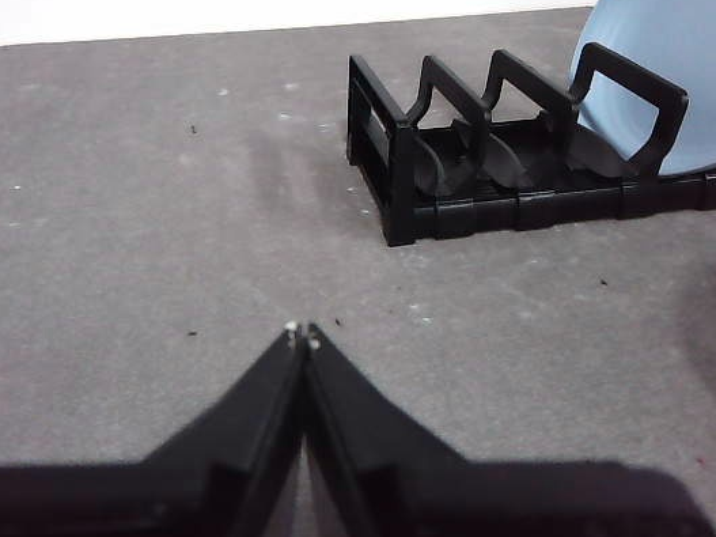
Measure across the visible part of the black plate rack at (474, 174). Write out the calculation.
True span ≈ 20.8 cm
Edge pixels: (348, 152), (677, 135)
Span in the image = √((677 − 348)² + (152 − 135)²) = 329 px
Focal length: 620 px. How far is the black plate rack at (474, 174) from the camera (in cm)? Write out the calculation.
Depth = focal length × true span / span in the image = 620 × 20.8 / 329 = 39.2 cm
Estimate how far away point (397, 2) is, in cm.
79.0
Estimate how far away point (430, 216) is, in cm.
37.1
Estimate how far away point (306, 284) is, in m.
0.340
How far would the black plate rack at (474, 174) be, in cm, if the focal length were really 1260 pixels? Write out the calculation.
Depth = focal length × true span / span in the image = 1260 × 20.8 / 329 = 79.7 cm
